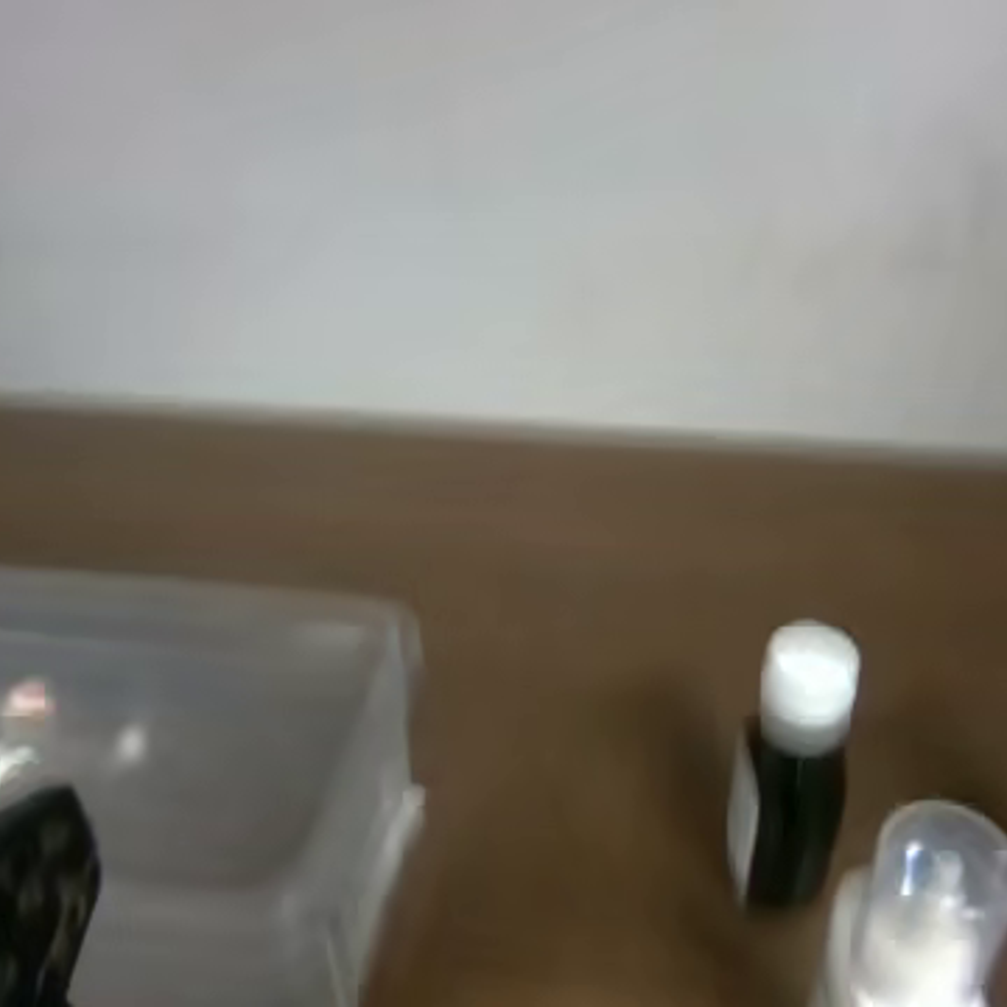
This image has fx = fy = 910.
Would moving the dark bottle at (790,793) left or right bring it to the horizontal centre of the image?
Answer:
left
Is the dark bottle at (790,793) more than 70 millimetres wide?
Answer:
no
